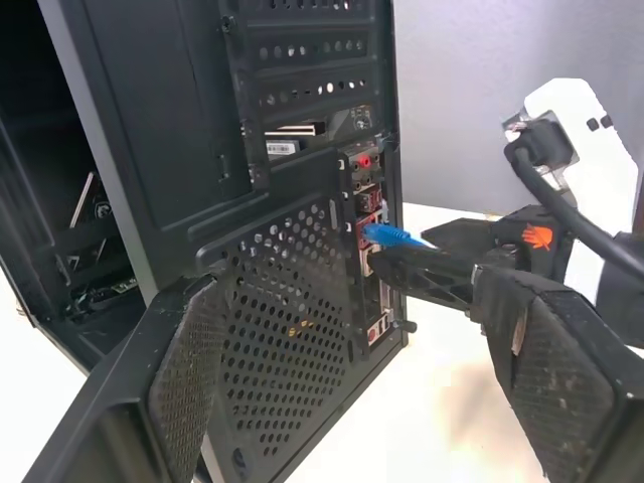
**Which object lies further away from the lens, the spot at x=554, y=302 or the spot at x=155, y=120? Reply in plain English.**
Probably the spot at x=155, y=120.

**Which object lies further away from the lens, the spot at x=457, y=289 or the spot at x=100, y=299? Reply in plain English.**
Probably the spot at x=100, y=299.

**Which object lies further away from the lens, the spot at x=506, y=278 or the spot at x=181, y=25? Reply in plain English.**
Probably the spot at x=181, y=25.

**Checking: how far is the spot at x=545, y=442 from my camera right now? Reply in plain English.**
Depth: 2.8 in.

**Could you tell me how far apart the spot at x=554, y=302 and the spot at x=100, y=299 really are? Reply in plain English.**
Close to 16.7 in.

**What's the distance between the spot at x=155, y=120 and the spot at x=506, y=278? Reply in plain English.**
I get 4.9 in.

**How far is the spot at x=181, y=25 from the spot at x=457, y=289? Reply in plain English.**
Looks like 6.7 in.

